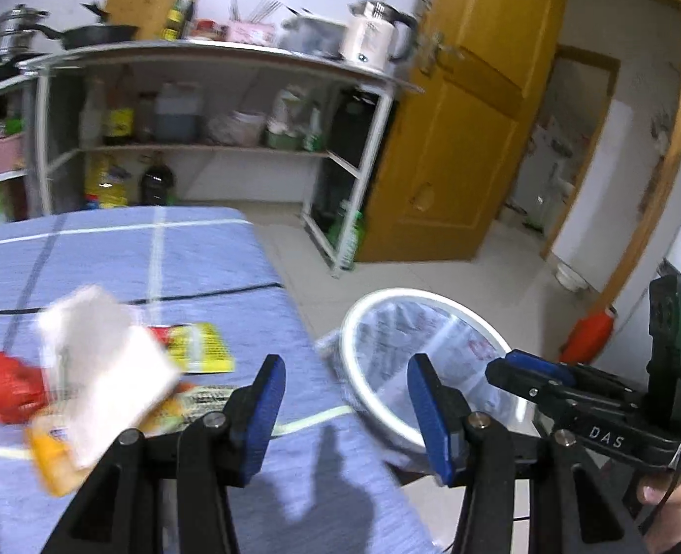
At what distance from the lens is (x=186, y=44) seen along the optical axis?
0.48 metres

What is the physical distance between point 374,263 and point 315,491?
1.17 meters

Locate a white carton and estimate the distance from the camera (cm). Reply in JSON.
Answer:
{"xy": [103, 367], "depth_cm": 12.2}

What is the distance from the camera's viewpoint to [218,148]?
2.976 ft

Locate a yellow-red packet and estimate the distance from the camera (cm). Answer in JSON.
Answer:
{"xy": [202, 348], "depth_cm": 20.5}

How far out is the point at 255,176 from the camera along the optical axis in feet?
4.01

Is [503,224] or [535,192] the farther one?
[535,192]

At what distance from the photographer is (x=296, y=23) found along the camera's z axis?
73.0cm

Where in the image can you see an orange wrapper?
(51, 456)

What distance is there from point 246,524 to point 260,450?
0.11m

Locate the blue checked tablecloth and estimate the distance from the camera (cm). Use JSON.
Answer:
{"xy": [162, 259], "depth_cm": 30.6}

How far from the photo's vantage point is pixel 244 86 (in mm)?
967

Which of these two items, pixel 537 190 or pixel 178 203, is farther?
pixel 537 190

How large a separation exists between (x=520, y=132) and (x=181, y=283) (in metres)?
1.55

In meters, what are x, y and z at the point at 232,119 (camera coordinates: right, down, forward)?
(-0.371, -0.542, 0.891)

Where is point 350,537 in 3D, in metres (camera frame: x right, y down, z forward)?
(0.005, 0.160, 0.135)

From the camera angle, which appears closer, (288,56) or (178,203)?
(288,56)

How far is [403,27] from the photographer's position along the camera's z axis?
2.226 feet

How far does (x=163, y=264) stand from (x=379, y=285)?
936 millimetres

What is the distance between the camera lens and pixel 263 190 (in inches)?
50.42

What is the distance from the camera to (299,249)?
1.24 metres

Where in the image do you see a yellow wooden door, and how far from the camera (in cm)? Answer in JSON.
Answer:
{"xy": [468, 106], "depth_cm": 98.3}
